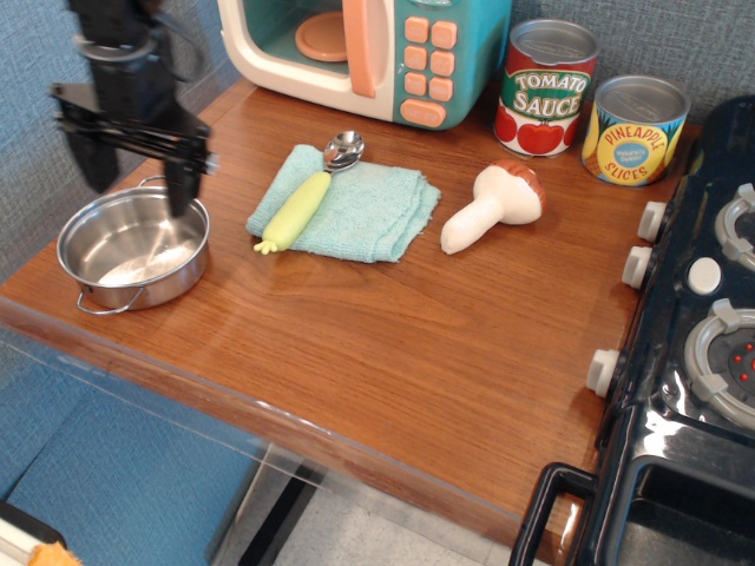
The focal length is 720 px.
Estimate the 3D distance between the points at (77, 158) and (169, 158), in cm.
6.8
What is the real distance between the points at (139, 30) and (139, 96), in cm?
3.6
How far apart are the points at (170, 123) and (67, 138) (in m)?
0.070
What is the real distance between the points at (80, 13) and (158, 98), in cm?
6.6
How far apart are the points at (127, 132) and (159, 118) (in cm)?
3.0
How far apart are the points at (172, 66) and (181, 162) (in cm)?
5.9
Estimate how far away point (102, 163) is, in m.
0.455
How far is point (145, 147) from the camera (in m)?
0.430
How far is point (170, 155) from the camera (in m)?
0.417
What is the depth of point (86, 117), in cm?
43.2
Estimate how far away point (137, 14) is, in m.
0.374
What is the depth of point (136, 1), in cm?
37.0
